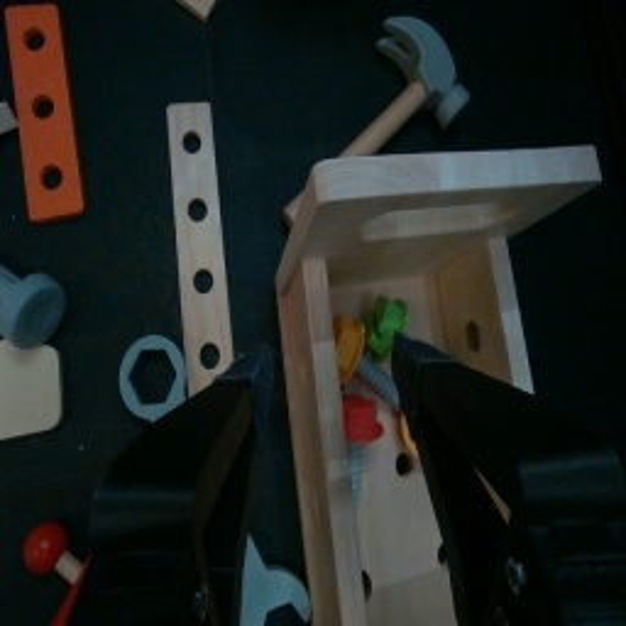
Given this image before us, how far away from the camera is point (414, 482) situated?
0.748ft

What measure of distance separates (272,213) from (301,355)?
0.085 meters

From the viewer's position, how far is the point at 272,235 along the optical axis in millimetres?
242

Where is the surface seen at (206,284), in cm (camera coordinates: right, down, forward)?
(-6.5, -1.2, 23.2)

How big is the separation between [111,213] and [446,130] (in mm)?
228

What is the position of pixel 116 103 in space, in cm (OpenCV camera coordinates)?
(-12.4, -9.7, 23.8)

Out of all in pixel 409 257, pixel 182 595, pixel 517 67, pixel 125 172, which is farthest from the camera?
pixel 517 67

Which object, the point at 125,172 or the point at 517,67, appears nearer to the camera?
the point at 125,172

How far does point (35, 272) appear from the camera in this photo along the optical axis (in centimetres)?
21.4

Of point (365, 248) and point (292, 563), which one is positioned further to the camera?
point (292, 563)

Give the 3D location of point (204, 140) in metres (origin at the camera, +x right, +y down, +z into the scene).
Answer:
(-0.070, -0.081, 0.242)

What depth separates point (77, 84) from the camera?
236 mm

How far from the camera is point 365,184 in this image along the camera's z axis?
5.16 inches

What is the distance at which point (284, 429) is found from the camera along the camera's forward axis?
22.7 cm

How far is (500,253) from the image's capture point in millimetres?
193

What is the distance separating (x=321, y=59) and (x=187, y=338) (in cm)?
17.1

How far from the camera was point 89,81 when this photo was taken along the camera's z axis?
237 millimetres

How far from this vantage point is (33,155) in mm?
221

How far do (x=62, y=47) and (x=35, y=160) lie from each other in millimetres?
58

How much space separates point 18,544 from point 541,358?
0.318 metres

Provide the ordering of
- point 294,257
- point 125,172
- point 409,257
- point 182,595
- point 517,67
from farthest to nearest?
point 517,67 → point 125,172 → point 409,257 → point 294,257 → point 182,595

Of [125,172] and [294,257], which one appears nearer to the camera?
[294,257]

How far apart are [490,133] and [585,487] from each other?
0.844 ft
